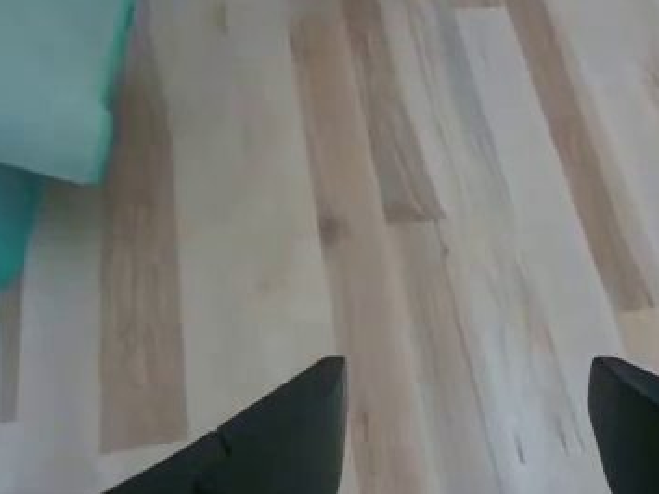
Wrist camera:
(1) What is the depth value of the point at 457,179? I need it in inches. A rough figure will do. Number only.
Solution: 16
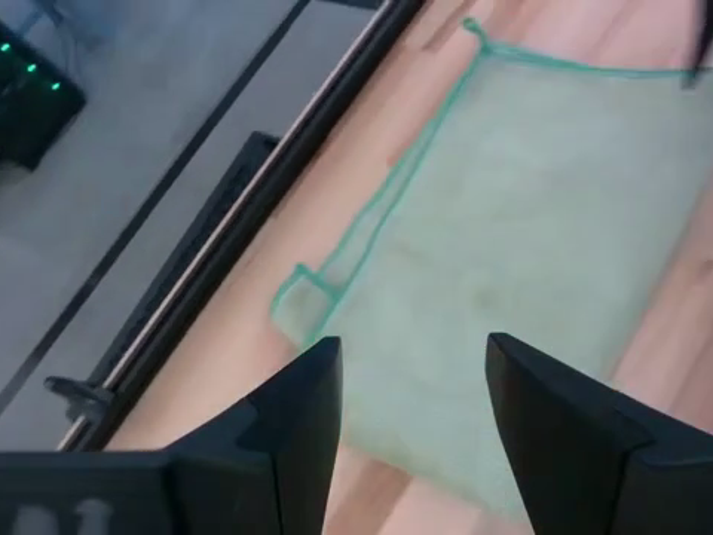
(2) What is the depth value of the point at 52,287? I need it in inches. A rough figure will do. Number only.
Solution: 79
